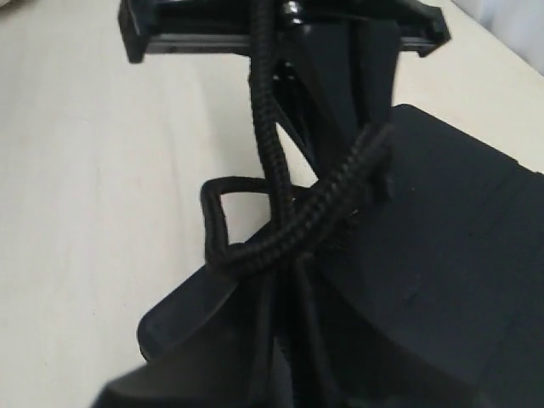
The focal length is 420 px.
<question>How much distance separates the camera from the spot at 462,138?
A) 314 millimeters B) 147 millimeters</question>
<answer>A) 314 millimeters</answer>
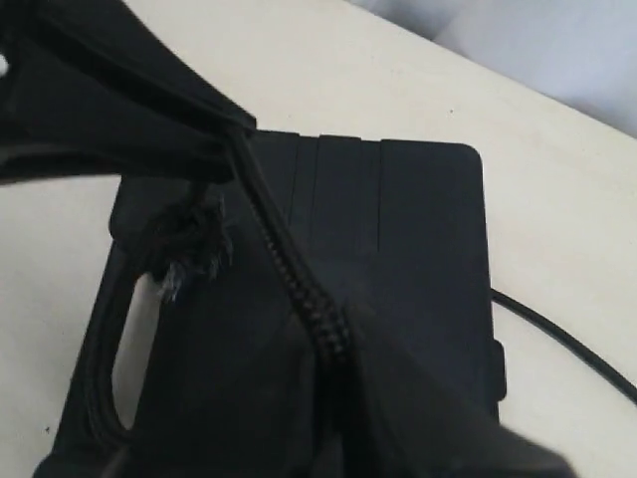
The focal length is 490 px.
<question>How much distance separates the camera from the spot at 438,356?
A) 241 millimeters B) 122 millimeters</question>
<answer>A) 241 millimeters</answer>
